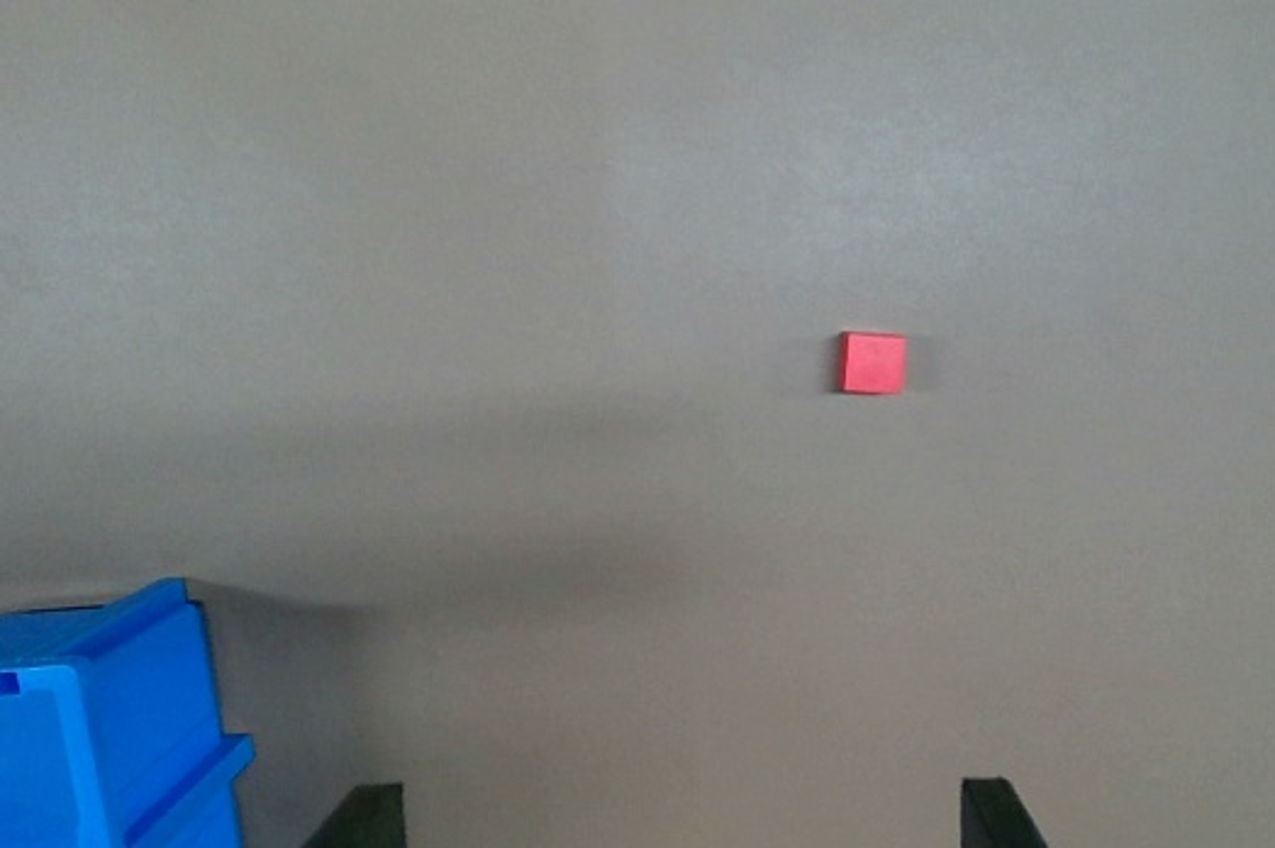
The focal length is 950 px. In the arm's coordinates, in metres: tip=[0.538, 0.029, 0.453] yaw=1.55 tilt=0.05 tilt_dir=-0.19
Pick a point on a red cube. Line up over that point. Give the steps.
Red cube: pixel (871, 366)
Spot straight below the gripper: (729, 424)
Gap right in the image ≈ 0.088 m
Gap up in the image ≈ 0.039 m
Image right, in the arm's axes = (cos(yaw), sin(yaw)) = (cos(1.55), sin(1.55)) = (0.021, 1.000)
Image up, in the arm's axes = (-sin(yaw), cos(yaw)) = (-1.000, 0.021)
Move = gap right × image right + gap up × image up = 0.088 × (0.021, 1.000) + 0.039 × (-1.000, 0.021) = (-0.037, 0.089) m
New position = tip + move = (0.538, 0.029) + (-0.037, 0.089) = (0.501, 0.118) m
Length of the move = √((-0.037)² + 0.089²) = 0.096 m
Lined up to begin with (within 0.02 m)? 0.096 ≥ 0.02, so no
